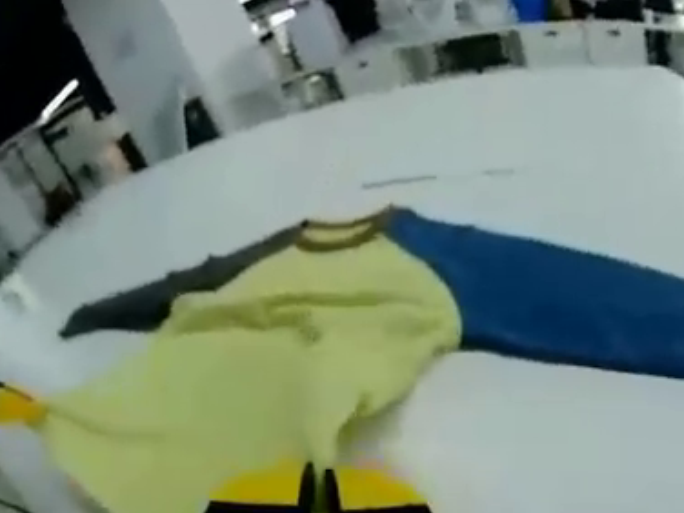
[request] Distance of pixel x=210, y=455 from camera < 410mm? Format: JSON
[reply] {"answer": true}
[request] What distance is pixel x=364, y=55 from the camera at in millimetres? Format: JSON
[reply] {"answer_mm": 2185}
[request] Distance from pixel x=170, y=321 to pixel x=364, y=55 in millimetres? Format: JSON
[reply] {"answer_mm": 2245}
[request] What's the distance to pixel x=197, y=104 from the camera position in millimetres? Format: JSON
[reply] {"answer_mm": 2627}
